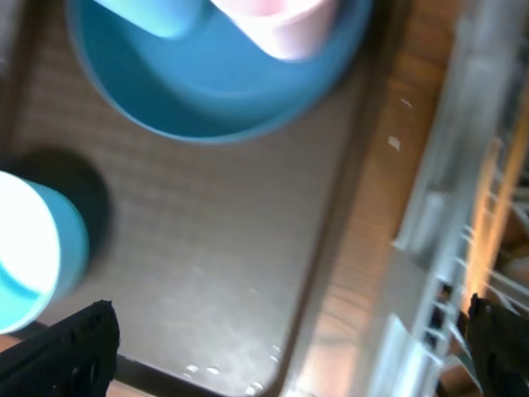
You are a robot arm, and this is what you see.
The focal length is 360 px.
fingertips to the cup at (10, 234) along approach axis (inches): 7.5
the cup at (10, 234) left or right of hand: left
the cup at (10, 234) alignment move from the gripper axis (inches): left: 9.3, down: 3.3
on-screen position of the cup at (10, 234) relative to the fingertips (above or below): above
